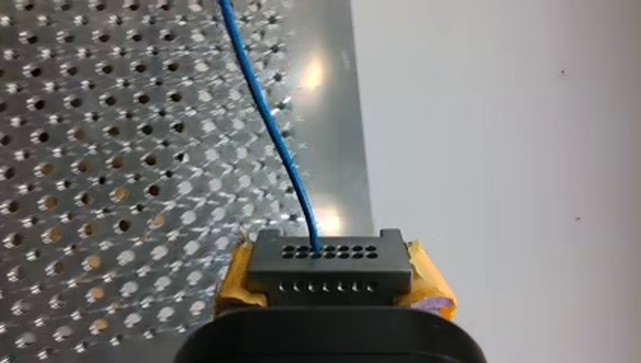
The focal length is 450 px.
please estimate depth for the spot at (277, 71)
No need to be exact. approx. 321 mm
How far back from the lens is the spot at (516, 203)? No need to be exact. approx. 438 mm
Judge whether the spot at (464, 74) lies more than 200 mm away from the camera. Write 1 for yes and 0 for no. 1
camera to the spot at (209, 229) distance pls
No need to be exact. approx. 306 mm
